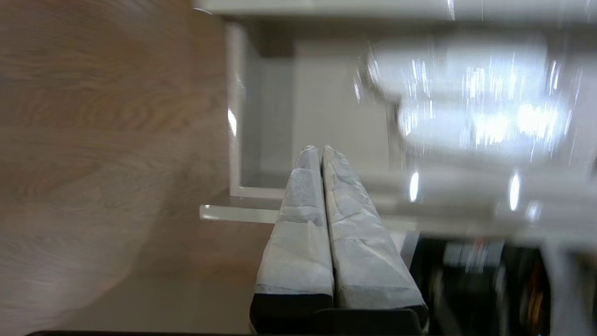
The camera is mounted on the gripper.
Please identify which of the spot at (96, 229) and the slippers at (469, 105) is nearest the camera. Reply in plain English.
For the spot at (96, 229) versus the slippers at (469, 105), closer to the camera is the slippers at (469, 105).
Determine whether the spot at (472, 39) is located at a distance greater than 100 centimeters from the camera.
no
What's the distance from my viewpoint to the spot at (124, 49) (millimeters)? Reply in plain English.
The z-distance from the camera to the spot at (124, 49) is 1070 millimeters.
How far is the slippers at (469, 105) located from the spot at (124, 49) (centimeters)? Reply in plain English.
From the slippers at (469, 105) to the spot at (124, 49) it is 106.0 centimeters.
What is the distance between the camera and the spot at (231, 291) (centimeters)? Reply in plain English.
The distance from the camera to the spot at (231, 291) is 107.0 centimeters.
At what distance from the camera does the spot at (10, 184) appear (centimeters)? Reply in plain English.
The spot at (10, 184) has a depth from the camera of 115.6 centimeters.
